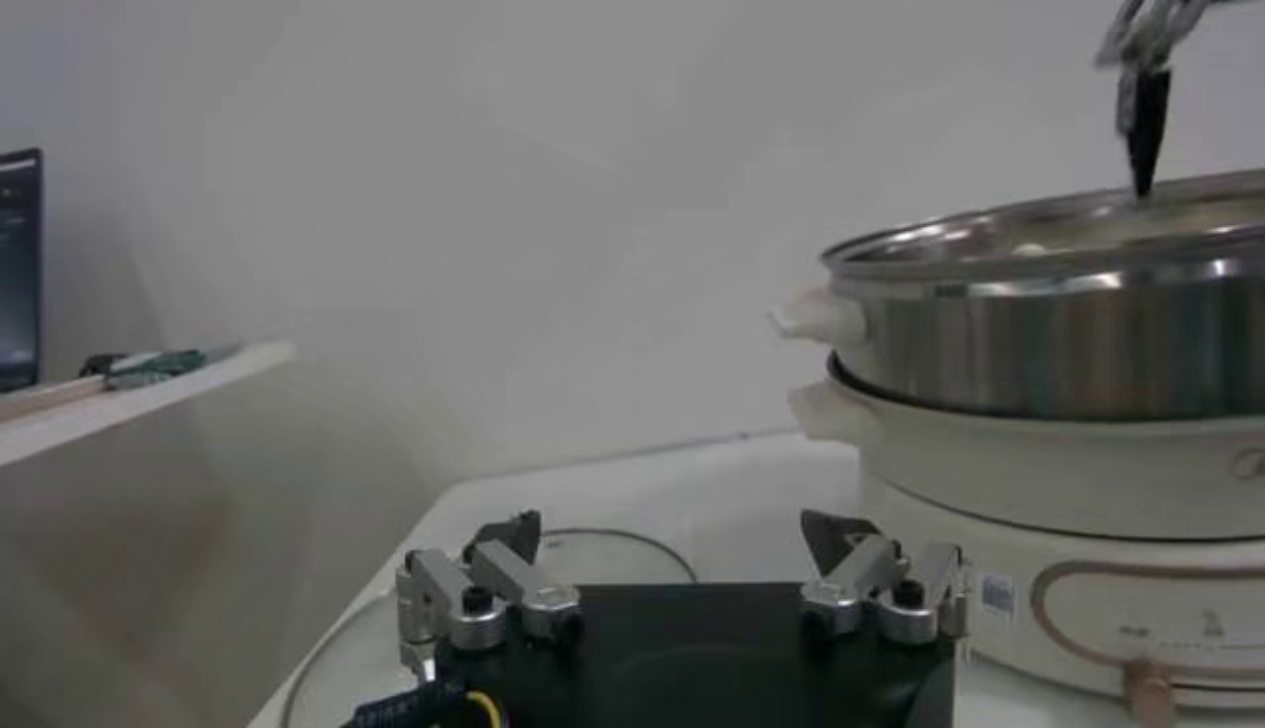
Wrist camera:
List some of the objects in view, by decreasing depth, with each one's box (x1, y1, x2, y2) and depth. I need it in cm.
- black laptop: [0, 150, 42, 392]; 63.7 cm
- dark green object: [105, 350, 210, 390]; 52.2 cm
- white shelf: [0, 342, 295, 467]; 39.6 cm

